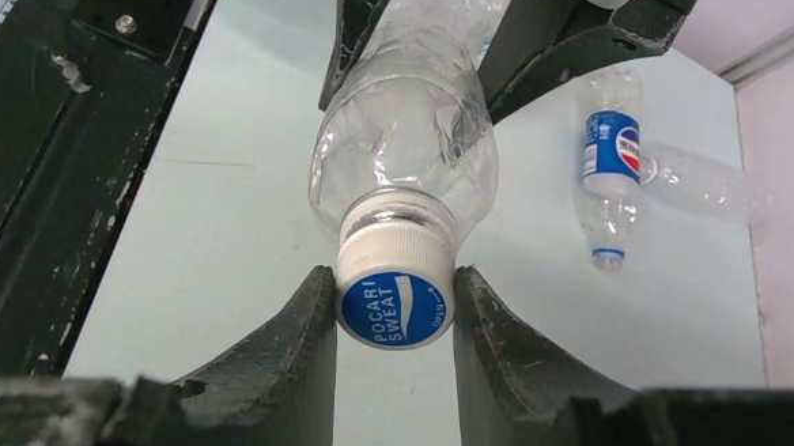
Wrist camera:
from the camera's view, the bottle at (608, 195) is, relative to the white cap at (396, 256), on the right.
the depth move for the white cap at (396, 256) to reach the bottle, relative to the camera, is farther
